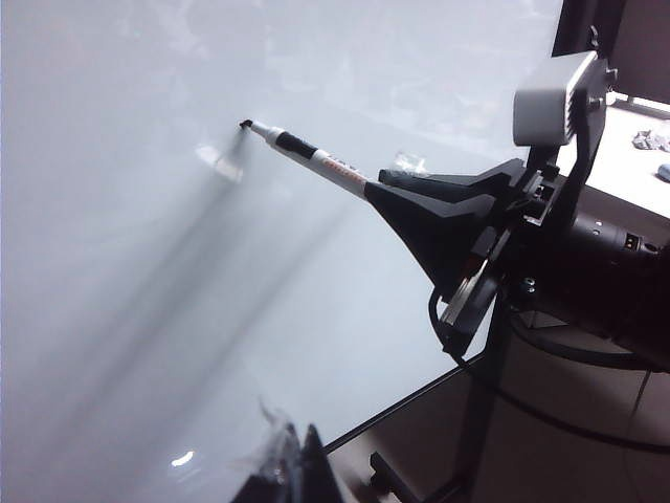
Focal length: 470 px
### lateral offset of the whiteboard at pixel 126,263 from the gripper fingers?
143 mm left

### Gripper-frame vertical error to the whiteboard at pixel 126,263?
87 mm down

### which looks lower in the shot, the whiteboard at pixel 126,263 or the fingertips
the fingertips

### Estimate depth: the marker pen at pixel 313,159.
309 mm

